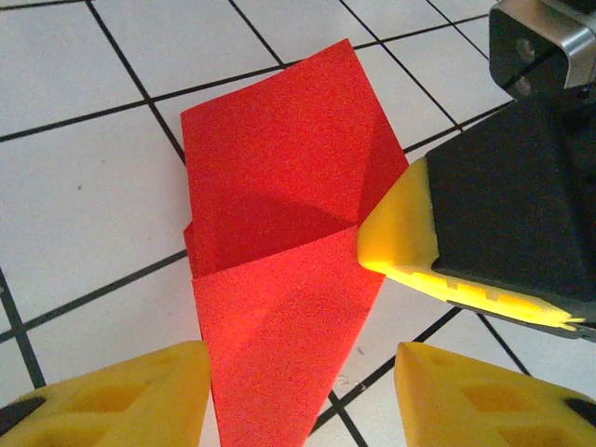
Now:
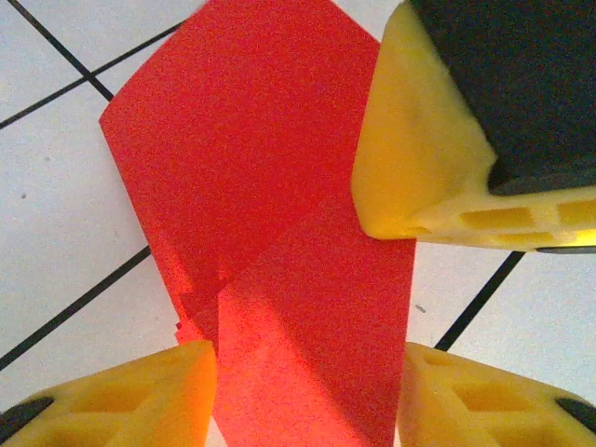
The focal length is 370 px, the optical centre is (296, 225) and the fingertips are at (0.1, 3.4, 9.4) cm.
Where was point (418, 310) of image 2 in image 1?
[358, 352]
